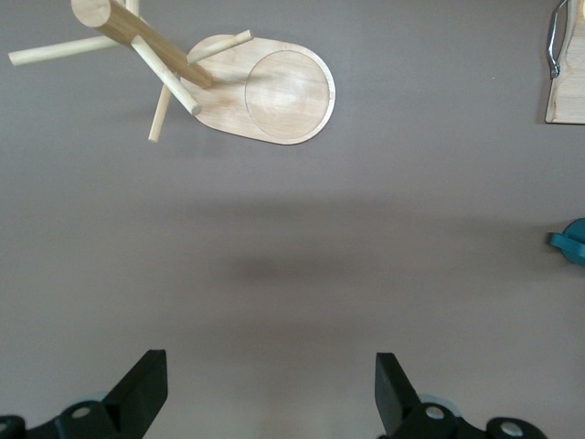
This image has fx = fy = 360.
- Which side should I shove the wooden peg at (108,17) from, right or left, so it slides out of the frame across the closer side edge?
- right
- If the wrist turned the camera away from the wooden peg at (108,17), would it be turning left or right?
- right
